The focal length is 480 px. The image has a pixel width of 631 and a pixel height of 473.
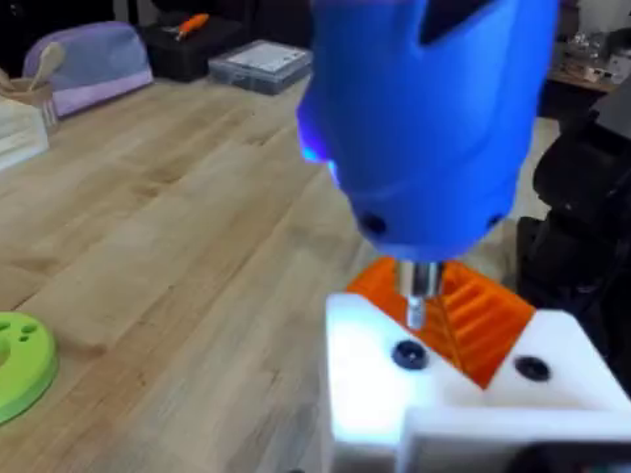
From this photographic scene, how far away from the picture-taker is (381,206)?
97mm

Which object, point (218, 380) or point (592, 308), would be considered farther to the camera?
point (592, 308)

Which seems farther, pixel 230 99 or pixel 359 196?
pixel 230 99

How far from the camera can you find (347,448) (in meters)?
0.097

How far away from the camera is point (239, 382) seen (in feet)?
1.107

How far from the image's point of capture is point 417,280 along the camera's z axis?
14.0 cm

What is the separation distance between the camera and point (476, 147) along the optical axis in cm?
8.7

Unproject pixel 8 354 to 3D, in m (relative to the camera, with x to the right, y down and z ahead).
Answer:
(-0.212, 0.081, 0.323)

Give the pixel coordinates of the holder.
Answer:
(463, 381)

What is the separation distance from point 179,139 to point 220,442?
17.74 inches

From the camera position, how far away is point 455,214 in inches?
3.74

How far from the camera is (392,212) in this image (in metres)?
0.097

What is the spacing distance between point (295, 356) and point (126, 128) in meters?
0.453

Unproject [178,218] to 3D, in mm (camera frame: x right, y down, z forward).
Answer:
(-142, -18, 493)

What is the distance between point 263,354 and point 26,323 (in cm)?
17.0

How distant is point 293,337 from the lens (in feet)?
1.237

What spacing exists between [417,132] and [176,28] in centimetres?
88.4

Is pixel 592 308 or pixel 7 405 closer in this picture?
pixel 7 405
